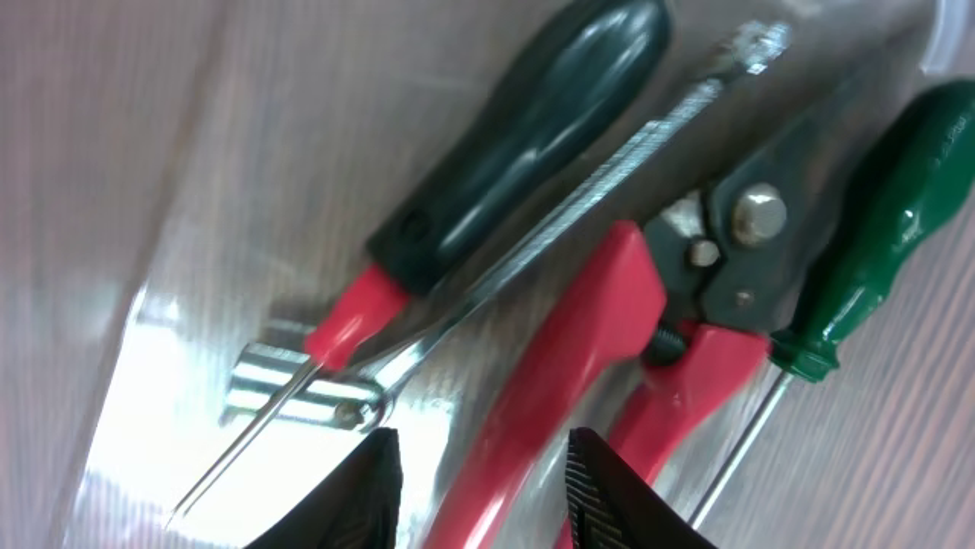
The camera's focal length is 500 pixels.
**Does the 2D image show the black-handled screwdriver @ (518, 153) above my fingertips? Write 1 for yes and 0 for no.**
1.

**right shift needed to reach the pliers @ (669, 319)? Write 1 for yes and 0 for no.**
1

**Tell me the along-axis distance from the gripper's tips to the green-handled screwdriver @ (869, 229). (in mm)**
Approx. 33 millimeters.

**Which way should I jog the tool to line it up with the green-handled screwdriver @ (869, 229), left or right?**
Right.

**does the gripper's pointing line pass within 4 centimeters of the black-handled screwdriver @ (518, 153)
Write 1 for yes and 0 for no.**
0

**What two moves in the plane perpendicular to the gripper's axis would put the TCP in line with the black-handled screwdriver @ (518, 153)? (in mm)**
Right 7 millimeters, then up 52 millimeters.

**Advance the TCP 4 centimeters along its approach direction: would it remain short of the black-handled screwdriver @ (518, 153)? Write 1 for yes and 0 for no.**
0

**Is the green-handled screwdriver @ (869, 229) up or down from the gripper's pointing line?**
Up.

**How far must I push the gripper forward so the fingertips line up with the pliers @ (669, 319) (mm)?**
Approx. 22 millimeters.

